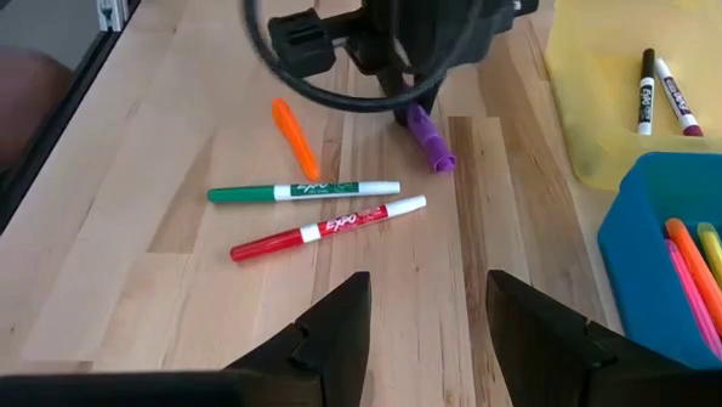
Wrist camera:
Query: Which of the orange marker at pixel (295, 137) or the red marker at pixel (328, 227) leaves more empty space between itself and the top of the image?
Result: the red marker
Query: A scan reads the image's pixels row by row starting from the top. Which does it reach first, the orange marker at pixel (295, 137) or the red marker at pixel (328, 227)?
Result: the orange marker
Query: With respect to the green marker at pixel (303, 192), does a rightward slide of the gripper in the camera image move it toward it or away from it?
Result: away from it
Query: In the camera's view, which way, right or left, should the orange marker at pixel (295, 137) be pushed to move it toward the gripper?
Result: right
